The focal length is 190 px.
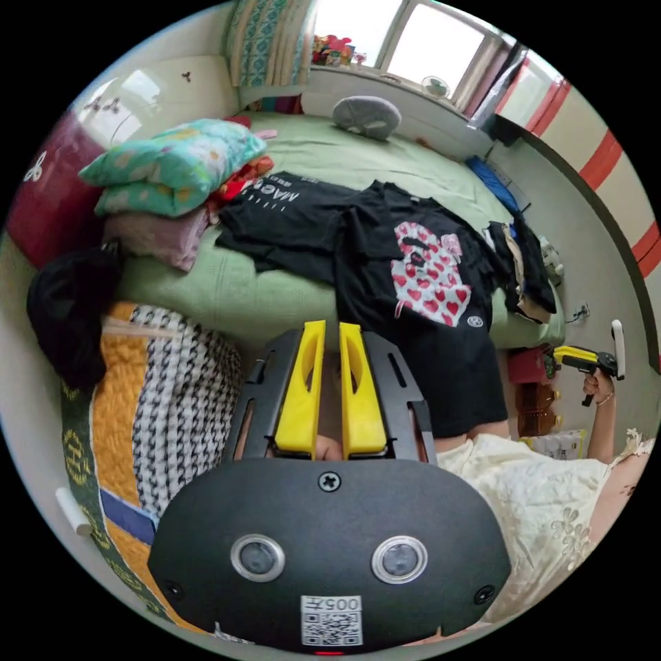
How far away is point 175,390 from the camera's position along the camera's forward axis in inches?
12.50

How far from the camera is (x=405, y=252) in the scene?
48.7 centimetres

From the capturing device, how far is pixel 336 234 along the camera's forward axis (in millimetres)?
446

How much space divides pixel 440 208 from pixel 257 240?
2.267ft

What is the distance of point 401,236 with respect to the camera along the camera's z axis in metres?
0.50

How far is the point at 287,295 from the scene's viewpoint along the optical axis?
403 mm

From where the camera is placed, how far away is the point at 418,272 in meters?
0.48

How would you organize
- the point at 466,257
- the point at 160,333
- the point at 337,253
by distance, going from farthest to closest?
the point at 466,257 > the point at 337,253 > the point at 160,333

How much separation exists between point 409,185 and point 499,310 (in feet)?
2.01

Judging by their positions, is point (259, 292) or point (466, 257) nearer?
point (259, 292)

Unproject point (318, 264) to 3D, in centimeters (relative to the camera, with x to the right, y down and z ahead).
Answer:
(-3.3, -16.0, 42.7)

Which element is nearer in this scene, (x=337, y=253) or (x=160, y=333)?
(x=160, y=333)

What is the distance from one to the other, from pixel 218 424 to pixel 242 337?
0.837 feet

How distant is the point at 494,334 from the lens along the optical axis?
53.7 centimetres

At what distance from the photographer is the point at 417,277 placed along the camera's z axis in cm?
47.4

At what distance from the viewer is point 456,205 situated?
67.1 cm

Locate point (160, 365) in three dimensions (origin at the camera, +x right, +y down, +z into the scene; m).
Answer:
(-0.328, 0.058, 0.276)

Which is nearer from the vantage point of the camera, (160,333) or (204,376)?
(160,333)

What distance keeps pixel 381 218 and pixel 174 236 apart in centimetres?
54.3

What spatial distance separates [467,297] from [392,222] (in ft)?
1.04

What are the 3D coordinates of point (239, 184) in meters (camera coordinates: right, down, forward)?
(-0.274, -0.440, 0.425)

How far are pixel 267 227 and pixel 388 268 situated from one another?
1.055ft

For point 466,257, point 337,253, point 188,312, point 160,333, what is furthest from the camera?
point 466,257
